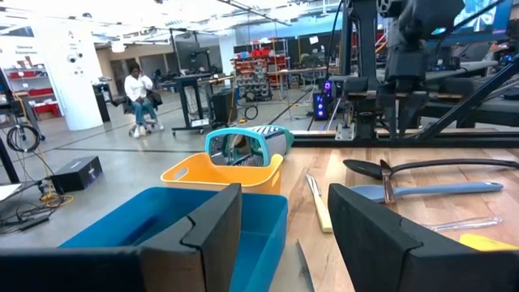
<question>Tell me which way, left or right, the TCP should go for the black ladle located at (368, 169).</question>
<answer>Right.</answer>
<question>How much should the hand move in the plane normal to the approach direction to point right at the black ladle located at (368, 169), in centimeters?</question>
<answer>Right by 18.1 cm / down by 14.0 cm.</answer>
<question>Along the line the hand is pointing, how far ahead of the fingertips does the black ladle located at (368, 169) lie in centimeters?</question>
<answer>33.5 cm.</answer>
